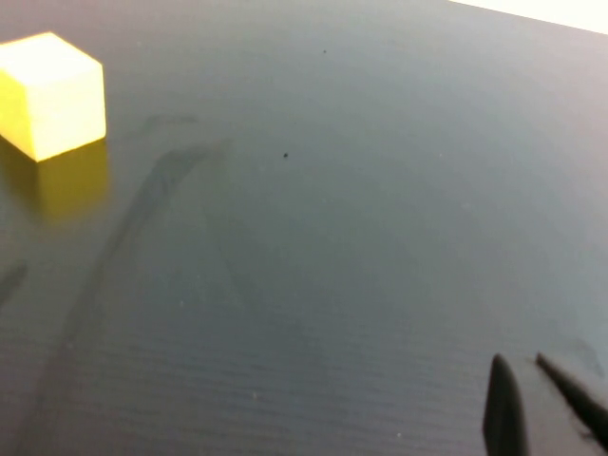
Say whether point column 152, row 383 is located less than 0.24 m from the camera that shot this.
Yes.
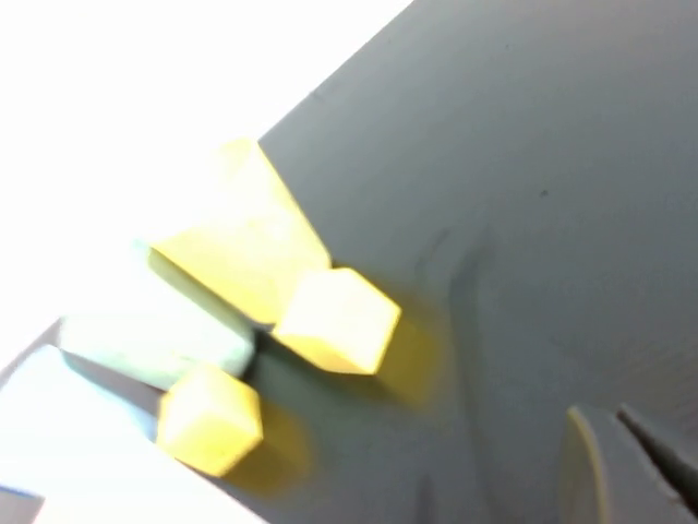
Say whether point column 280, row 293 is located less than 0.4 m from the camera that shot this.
Yes.
